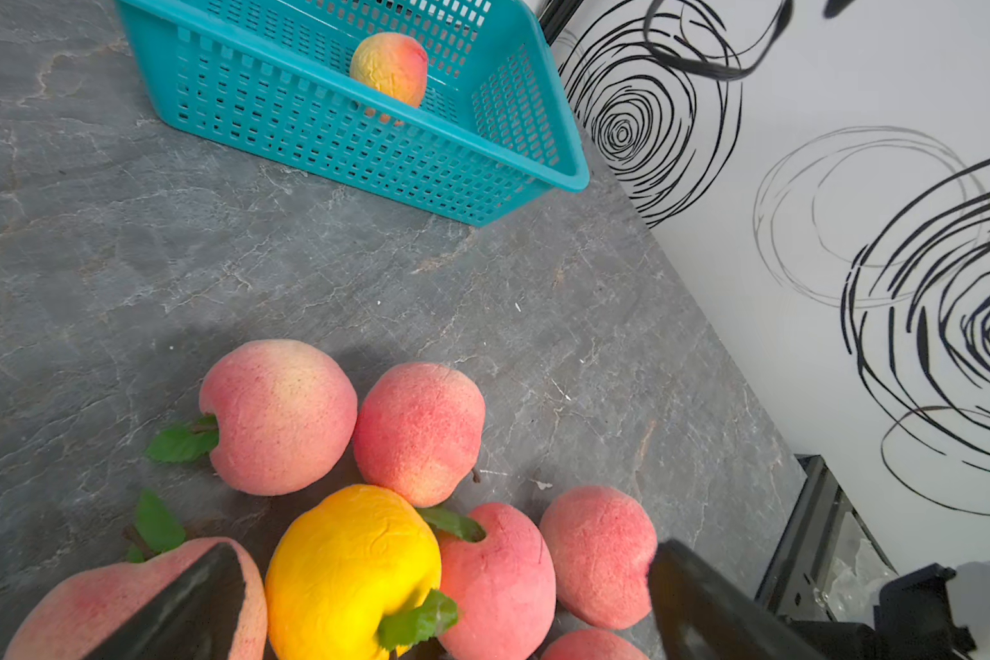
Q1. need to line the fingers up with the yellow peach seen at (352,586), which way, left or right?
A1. Left for the yellow peach seen at (352,586).

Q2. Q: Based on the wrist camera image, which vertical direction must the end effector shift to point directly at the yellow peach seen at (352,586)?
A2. Move the hand down.

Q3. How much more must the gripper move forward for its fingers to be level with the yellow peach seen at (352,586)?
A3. 50 millimetres or so.

